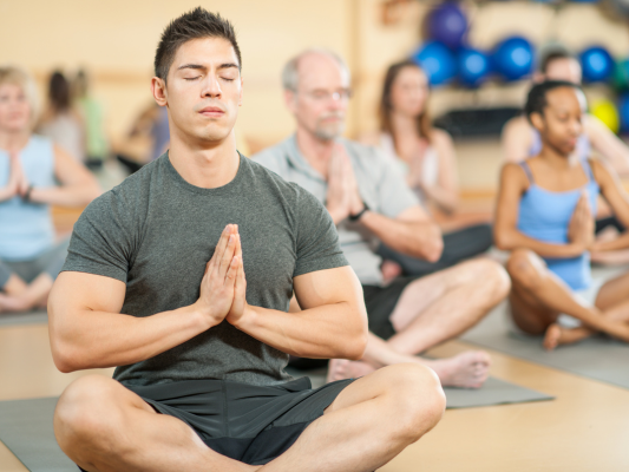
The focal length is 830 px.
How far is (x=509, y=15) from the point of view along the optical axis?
302 inches

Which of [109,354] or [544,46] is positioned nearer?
[109,354]

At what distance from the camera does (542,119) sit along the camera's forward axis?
3112mm

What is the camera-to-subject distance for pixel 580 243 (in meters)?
3.00

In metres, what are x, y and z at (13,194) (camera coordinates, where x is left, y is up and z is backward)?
(1.27, 0.18, -3.53)

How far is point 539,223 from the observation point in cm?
312

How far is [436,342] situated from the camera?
2580mm

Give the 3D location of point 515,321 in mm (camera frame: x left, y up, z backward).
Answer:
(-767, -327, -3172)

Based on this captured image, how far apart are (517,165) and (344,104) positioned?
0.82 m

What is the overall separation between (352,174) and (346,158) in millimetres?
52

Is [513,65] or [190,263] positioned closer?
[190,263]

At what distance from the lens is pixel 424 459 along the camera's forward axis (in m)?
1.90

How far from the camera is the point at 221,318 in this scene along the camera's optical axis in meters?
1.54

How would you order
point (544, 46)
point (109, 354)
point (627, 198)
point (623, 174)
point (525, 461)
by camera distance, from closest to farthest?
point (109, 354) → point (525, 461) → point (627, 198) → point (623, 174) → point (544, 46)

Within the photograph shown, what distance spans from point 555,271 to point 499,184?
388 mm

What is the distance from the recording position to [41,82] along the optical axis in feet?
22.9

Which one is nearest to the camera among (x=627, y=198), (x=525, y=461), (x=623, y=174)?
(x=525, y=461)

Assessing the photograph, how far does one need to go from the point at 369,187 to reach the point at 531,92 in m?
0.89

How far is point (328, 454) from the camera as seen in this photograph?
4.91 feet

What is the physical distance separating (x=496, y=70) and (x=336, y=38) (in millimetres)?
1482

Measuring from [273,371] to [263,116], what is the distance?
6103 millimetres

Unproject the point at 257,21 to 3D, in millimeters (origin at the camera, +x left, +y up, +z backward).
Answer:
(514, 1945, -7557)

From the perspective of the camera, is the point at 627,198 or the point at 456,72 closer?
the point at 627,198
